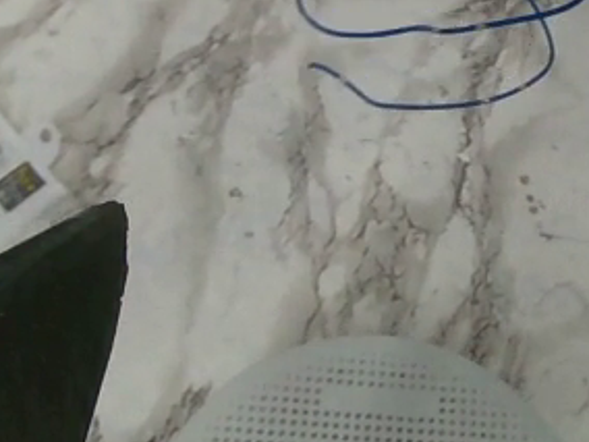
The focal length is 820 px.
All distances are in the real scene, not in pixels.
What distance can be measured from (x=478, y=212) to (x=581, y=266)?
0.217ft

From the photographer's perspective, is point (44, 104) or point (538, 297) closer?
point (538, 297)

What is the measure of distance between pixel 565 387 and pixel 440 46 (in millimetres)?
214

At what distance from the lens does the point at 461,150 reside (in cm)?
47.4

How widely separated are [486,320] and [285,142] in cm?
15.3

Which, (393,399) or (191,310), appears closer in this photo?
(393,399)

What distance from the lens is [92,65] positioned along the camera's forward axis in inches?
19.51

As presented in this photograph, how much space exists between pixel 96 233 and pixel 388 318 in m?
0.322

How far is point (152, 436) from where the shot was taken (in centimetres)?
43.3

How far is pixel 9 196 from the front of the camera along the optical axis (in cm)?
46.9

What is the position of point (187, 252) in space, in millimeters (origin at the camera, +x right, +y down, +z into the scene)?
(-57, 16, 461)

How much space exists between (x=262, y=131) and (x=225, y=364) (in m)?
0.132

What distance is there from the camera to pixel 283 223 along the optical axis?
0.464 metres

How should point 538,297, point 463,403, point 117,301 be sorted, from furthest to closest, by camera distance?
point 538,297 → point 463,403 → point 117,301

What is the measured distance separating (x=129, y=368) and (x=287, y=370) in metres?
0.107

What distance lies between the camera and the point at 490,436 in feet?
1.191

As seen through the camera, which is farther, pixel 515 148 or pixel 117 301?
pixel 515 148

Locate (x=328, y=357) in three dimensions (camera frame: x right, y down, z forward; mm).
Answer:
(16, 61, 375)

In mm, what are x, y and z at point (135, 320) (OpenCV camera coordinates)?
(-82, 51, 450)

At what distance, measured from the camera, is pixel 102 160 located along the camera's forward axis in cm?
47.8

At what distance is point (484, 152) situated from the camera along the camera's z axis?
473 mm

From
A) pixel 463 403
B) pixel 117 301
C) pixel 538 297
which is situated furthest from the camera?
pixel 538 297

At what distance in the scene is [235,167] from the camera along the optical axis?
474 mm
